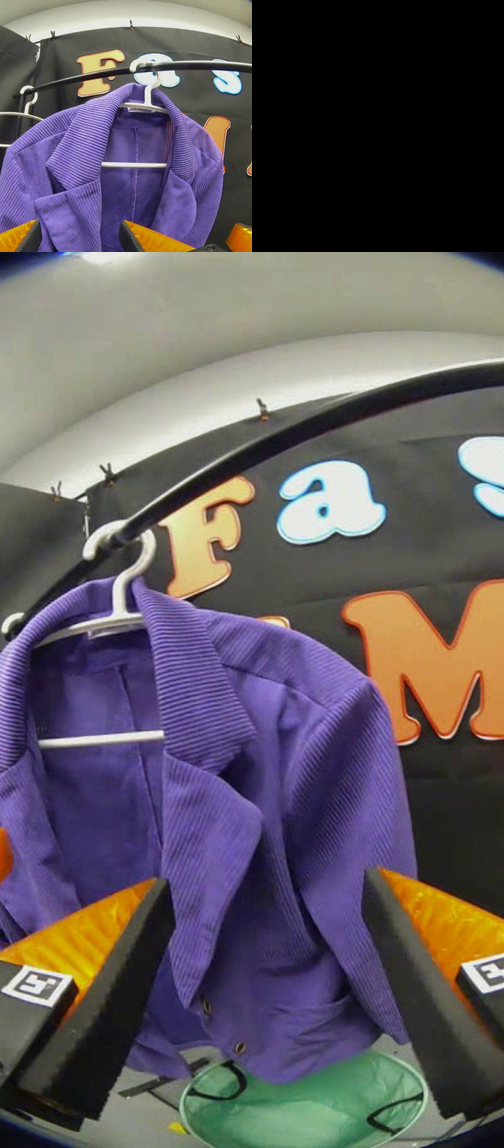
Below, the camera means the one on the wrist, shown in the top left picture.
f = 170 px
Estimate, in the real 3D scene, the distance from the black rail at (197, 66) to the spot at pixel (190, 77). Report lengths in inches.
26.2 inches
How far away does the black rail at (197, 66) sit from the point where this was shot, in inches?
9.2 inches
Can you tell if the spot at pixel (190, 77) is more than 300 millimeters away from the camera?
yes
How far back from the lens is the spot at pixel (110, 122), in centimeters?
20.1 centimeters
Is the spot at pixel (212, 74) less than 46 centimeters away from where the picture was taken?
no
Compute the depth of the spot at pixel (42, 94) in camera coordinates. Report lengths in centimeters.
92.0 centimeters
